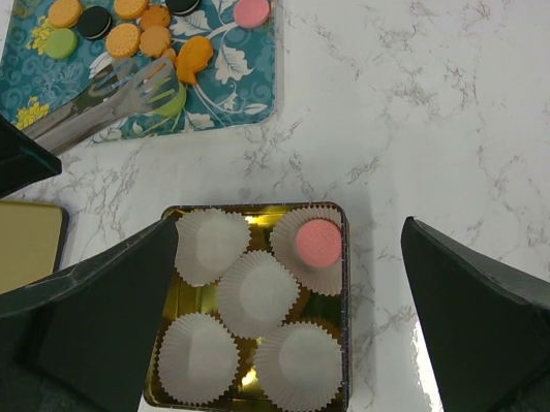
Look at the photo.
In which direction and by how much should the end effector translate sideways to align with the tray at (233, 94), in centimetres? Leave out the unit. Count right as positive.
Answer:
-6.2
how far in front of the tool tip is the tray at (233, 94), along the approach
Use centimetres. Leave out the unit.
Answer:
28.2
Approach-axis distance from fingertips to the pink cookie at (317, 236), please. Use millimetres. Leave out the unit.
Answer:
118
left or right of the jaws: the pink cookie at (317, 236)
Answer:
right
